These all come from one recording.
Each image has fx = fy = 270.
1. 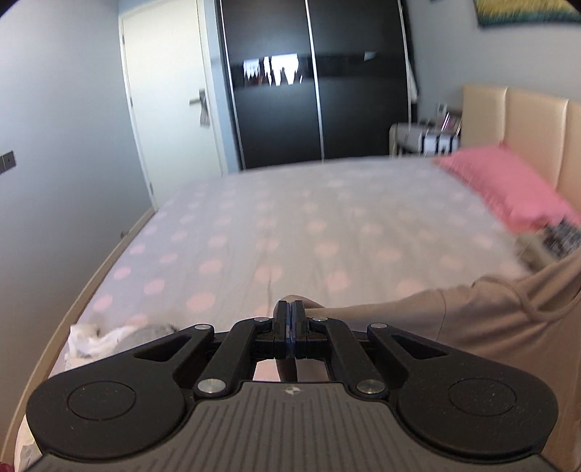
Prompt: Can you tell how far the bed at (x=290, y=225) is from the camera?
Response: ~3.0 feet.

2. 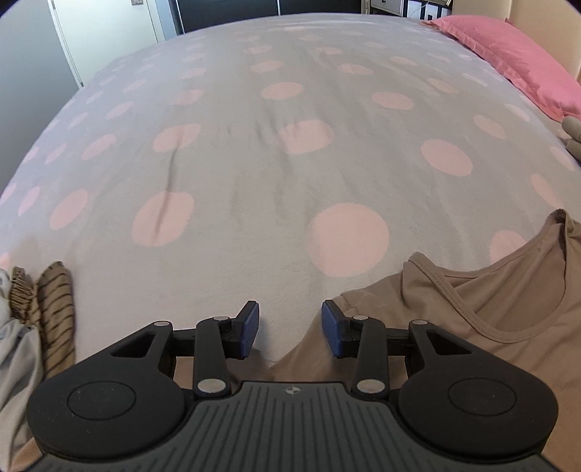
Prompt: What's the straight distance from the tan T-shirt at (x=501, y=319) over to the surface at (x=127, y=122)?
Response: ~1.9 feet.

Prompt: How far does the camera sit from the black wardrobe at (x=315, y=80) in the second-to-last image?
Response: ~6.9 feet.

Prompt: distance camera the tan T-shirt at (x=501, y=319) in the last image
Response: ~0.5 feet.

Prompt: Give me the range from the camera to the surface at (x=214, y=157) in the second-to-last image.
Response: ~7.7 feet.

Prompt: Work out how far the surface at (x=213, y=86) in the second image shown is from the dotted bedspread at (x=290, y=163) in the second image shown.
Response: ~0.9 feet.

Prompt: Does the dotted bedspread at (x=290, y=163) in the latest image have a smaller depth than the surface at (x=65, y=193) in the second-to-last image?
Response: Yes.

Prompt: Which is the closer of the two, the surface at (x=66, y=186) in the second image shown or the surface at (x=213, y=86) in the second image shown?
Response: The surface at (x=66, y=186) in the second image shown.

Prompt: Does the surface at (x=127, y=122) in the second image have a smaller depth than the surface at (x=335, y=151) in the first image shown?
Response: Yes.

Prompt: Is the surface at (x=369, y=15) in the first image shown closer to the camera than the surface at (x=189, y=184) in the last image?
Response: No.

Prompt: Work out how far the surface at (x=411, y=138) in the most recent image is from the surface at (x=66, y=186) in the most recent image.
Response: ~1.6 feet.

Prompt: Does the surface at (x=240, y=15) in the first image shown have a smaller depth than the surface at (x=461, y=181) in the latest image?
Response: No.

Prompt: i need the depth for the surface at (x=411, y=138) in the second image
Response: ~1.0 feet.

